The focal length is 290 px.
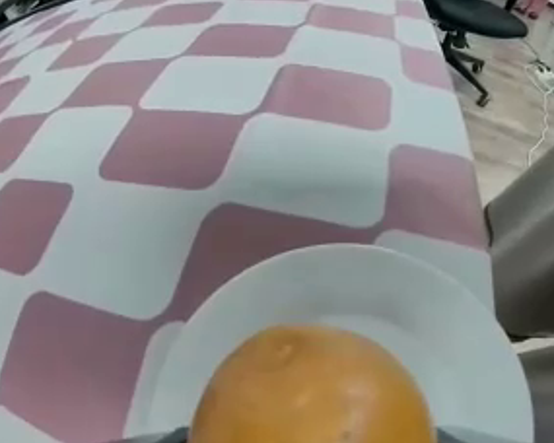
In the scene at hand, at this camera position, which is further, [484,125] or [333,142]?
[484,125]

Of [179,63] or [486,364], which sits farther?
[179,63]

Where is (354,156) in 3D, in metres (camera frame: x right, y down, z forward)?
(0.044, -0.038, 0.166)

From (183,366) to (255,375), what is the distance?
0.118 feet

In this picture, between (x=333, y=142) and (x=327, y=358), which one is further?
(x=333, y=142)

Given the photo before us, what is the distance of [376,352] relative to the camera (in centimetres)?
8.1

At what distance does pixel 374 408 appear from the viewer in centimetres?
6.8

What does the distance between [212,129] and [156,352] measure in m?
0.134

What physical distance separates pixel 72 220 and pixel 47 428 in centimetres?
11.2

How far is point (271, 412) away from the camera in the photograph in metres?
0.070

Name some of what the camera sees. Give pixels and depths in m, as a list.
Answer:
- pink-white checked cloth (247, 117): 0.189 m
- white plate (461, 307): 0.100 m
- orange-brown food (315, 418): 0.067 m

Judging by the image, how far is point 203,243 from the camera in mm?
142

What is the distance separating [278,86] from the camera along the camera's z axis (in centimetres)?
20.6

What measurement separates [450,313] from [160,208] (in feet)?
0.487

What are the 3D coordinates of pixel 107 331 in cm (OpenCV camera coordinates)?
(-8.0, 4.8, 12.1)

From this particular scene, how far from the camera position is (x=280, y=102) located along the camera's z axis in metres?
0.196

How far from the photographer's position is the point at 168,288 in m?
0.131

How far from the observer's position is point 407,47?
0.776ft
